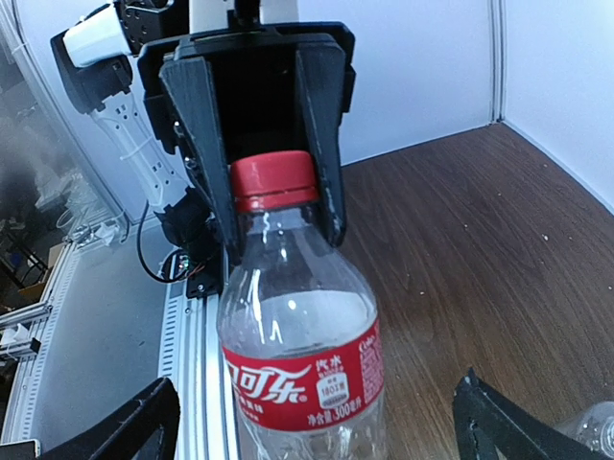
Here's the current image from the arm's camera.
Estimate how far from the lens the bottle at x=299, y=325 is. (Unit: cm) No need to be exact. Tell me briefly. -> 10 cm from the camera.
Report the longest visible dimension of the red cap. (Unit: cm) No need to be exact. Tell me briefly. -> around 3 cm
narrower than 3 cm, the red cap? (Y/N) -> Y
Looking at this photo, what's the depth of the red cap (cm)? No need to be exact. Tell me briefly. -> Looks like 10 cm.
